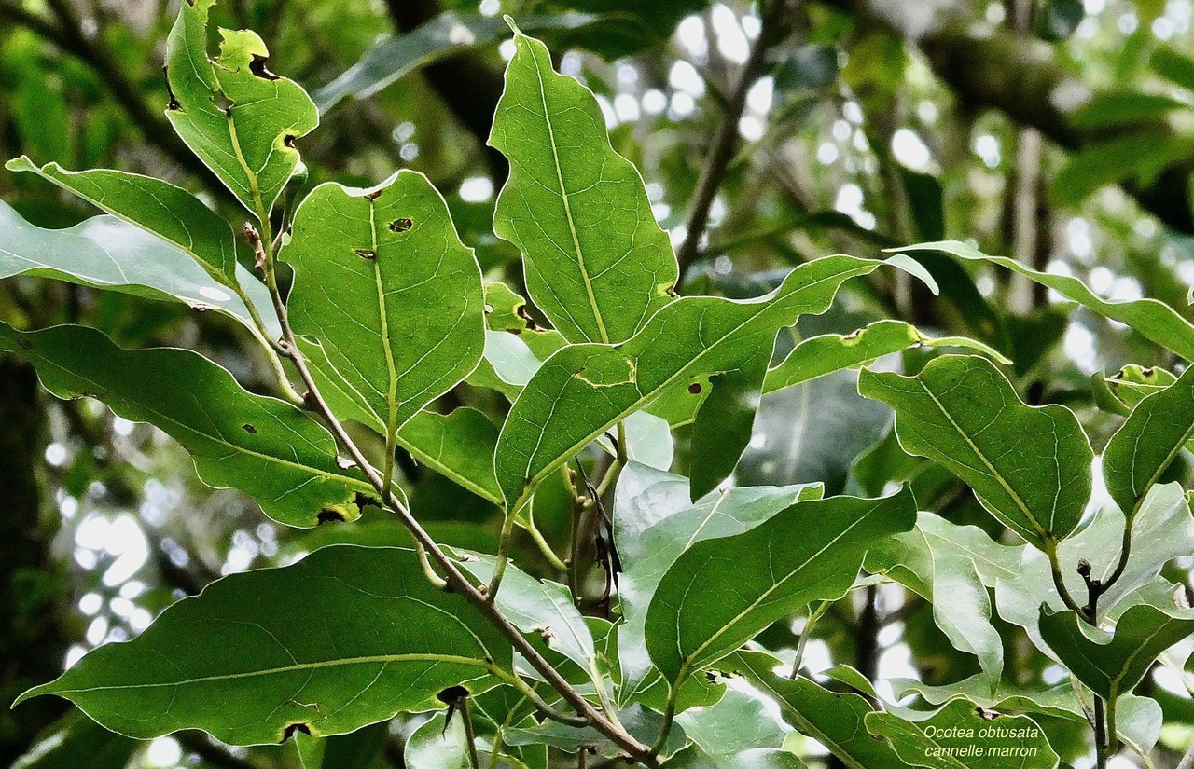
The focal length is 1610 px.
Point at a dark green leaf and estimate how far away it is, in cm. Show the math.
Position in the image: (290, 652)
Edges: (21, 695), (487, 624)
Size in the image = √((487 − 21)² + (695 − 624)²) = 471 px
Physical size ≈ 12.0 cm
Depth = focal length × physical size / size in the image = 1610 × 12.0 / 471 = 41.0 cm
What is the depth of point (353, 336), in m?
0.402
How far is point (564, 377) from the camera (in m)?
0.404
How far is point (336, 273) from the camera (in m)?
0.393
